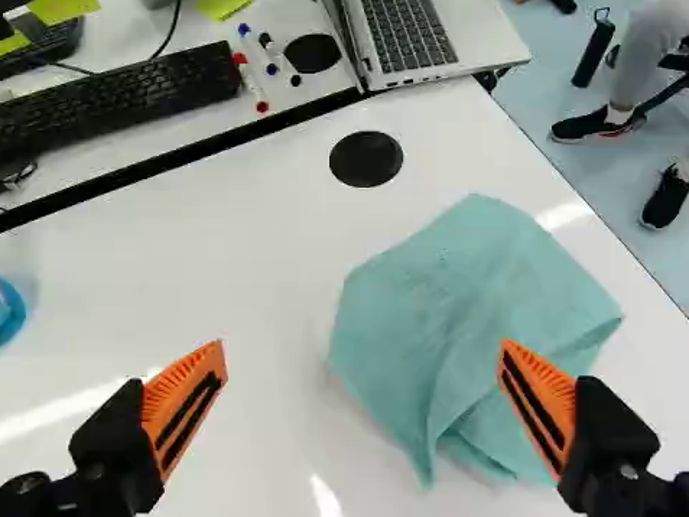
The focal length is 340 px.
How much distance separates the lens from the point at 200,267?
0.380 m

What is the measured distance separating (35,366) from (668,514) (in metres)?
0.478

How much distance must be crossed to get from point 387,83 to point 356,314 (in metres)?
0.320

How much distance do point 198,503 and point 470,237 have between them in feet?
1.071

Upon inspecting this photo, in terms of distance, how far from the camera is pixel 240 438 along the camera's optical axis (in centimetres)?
29.4

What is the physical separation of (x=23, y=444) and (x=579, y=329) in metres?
0.503

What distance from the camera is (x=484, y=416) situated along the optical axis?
0.266 meters

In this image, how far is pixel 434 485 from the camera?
0.259 meters

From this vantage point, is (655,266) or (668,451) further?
(655,266)

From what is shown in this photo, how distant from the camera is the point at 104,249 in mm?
405

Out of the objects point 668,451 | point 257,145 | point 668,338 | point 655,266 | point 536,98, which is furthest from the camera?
point 536,98

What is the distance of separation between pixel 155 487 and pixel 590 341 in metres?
0.328

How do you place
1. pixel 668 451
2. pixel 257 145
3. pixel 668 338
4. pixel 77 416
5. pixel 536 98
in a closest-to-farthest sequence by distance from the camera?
pixel 668 451, pixel 668 338, pixel 77 416, pixel 257 145, pixel 536 98

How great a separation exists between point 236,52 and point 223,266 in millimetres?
361

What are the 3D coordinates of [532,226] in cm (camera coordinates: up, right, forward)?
(3.0, 17.6, 31.8)

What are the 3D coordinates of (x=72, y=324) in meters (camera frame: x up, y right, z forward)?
(-0.069, -0.282, 0.363)

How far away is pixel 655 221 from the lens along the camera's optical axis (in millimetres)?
1140

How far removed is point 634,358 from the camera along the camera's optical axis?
287 mm

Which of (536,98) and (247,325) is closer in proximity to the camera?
(247,325)

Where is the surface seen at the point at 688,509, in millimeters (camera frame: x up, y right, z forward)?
(-70, 97, 87)

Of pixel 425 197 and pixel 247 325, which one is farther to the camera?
pixel 425 197

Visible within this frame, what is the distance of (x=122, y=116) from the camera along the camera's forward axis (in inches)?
18.59

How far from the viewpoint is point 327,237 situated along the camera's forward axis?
1.251 feet
